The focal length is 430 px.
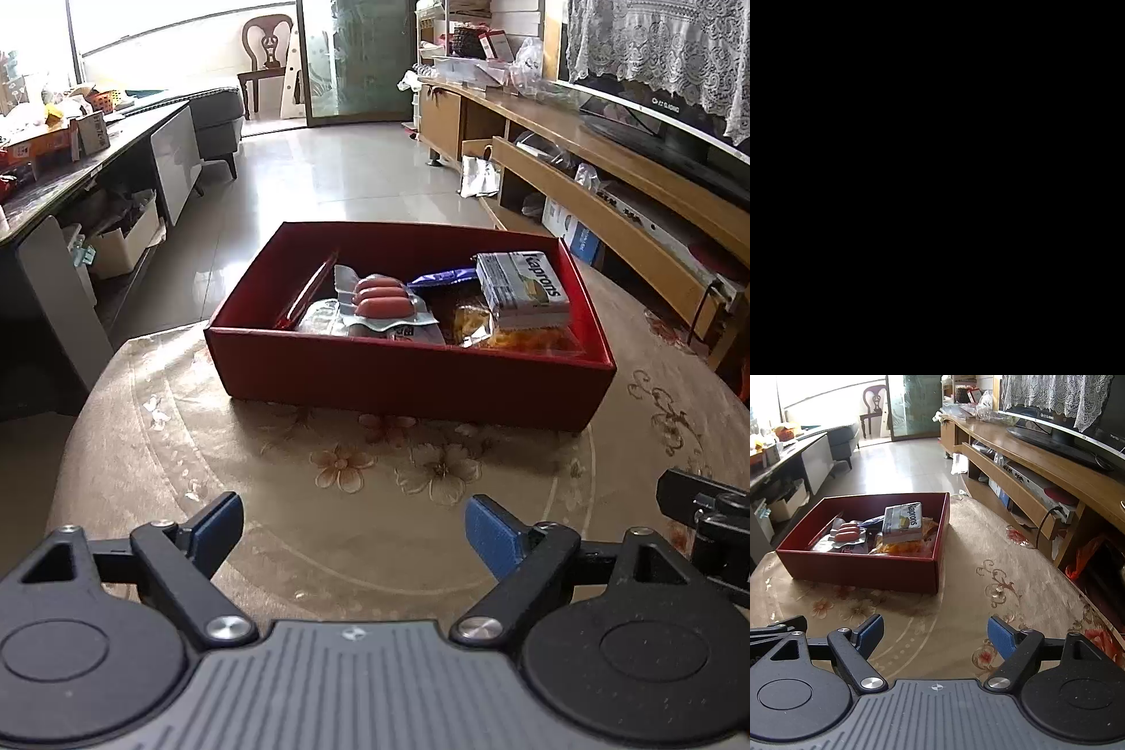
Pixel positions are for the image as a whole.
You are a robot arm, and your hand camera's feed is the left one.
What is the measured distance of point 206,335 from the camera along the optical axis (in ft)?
0.902

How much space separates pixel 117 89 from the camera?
4.166ft

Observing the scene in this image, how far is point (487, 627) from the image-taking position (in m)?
0.059

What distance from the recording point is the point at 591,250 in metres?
0.702

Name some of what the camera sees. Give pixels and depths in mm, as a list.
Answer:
- orange-yellow bag (471, 323): 302 mm
- round bench (291, 519): 247 mm
- red stick pack (309, 291): 336 mm

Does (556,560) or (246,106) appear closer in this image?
(556,560)

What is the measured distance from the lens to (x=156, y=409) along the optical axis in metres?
0.309

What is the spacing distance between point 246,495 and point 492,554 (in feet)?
0.614

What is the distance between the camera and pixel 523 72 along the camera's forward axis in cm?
86.7

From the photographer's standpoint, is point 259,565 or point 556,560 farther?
point 259,565

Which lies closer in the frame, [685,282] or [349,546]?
[349,546]

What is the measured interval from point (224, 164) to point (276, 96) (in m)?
1.425

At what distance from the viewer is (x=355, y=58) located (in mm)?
2072

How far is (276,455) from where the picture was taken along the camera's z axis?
279mm

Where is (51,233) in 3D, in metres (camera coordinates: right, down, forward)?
(-0.407, -0.190, 0.412)

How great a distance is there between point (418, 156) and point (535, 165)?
1.124m

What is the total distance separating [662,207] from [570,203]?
0.533 ft

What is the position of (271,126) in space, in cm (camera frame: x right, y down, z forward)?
(-62.9, -157.8, 233.2)
